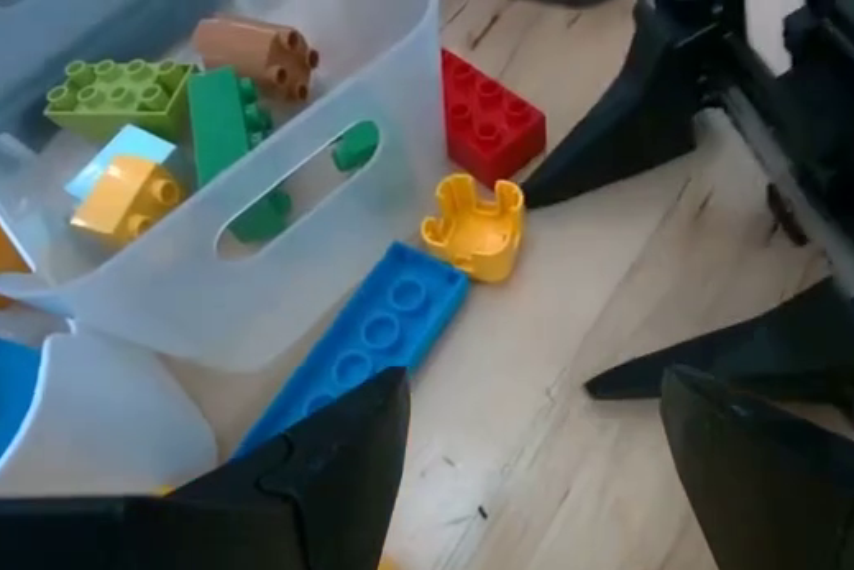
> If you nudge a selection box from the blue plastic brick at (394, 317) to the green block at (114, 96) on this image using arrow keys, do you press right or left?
left
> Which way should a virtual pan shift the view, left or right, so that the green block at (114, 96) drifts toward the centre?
left
